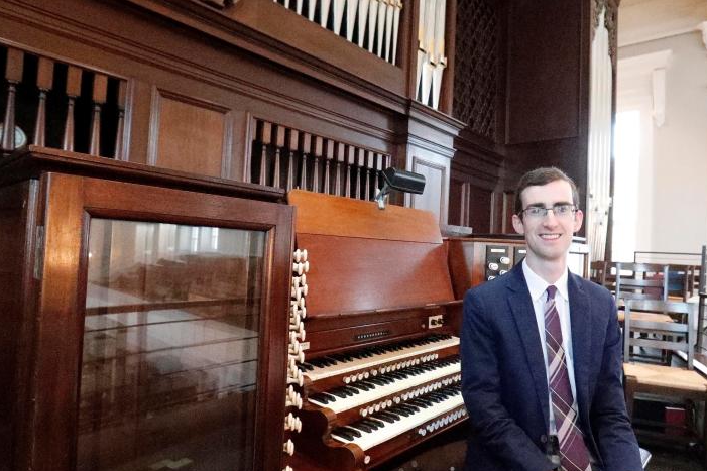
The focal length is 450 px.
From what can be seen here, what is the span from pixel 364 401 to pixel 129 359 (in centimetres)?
89

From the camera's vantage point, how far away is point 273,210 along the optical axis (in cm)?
128

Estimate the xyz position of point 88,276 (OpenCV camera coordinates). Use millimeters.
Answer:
(-557, 88, 1015)

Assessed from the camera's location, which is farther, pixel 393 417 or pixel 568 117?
pixel 568 117

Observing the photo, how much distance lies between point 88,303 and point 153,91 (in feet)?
3.89

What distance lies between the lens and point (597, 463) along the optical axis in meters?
1.46

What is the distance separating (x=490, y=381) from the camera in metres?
1.45

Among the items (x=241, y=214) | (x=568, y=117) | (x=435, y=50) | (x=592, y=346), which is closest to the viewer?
(x=241, y=214)

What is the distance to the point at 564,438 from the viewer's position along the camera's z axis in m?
1.41

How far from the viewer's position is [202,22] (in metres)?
1.98

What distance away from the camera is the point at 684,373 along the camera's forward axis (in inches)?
134

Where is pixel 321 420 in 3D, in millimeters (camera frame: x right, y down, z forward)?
(-105, 639, 1562)

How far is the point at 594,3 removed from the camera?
4.14m

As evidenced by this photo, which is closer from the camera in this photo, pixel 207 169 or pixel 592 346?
pixel 592 346

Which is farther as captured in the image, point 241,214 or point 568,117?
point 568,117

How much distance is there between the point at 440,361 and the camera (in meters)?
2.26

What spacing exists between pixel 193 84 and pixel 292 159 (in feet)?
2.21

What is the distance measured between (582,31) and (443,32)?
1.80 m

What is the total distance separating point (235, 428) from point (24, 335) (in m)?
0.55

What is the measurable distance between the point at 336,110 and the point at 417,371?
149 centimetres

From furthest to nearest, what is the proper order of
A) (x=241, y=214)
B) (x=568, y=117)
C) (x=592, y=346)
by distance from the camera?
(x=568, y=117), (x=592, y=346), (x=241, y=214)

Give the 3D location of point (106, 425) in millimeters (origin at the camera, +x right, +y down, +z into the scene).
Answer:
(-553, 431, 1075)

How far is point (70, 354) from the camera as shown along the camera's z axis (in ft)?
3.18
